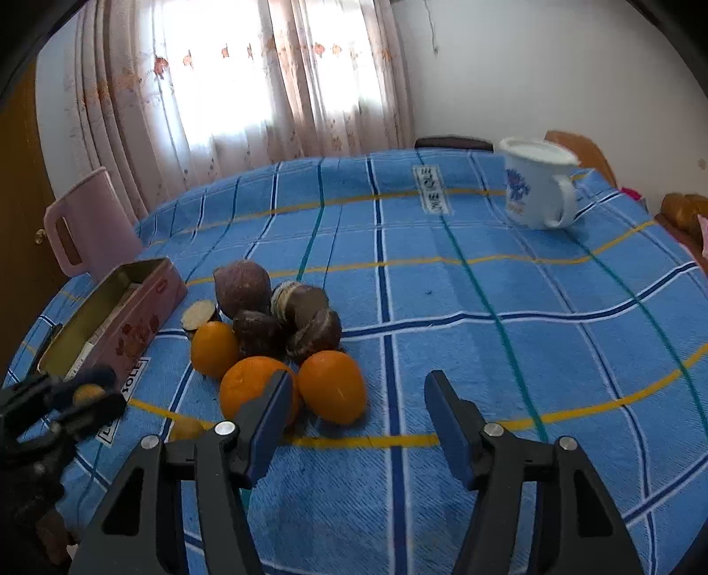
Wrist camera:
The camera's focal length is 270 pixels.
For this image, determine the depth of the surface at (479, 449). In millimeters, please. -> 67 mm
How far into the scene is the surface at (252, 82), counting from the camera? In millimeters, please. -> 935 mm
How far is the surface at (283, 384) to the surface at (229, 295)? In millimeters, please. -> 112 mm
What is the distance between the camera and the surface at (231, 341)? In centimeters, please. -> 16.7 cm
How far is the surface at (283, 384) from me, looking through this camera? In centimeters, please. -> 10.1 cm
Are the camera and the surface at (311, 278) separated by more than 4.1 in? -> yes
